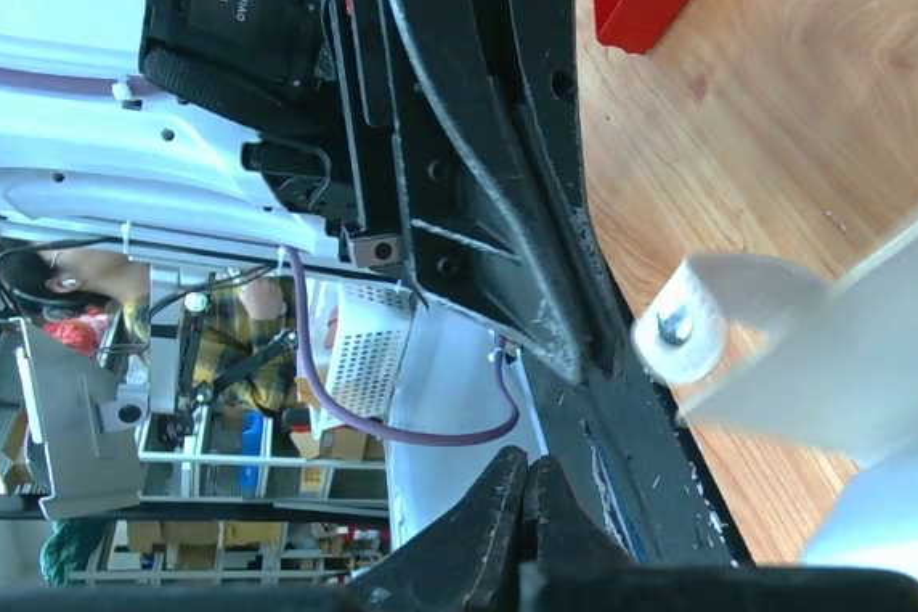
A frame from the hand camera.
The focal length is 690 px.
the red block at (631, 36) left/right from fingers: right by 4.7 centimeters
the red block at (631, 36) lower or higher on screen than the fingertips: higher
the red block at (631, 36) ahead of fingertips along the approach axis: 31.3 centimeters
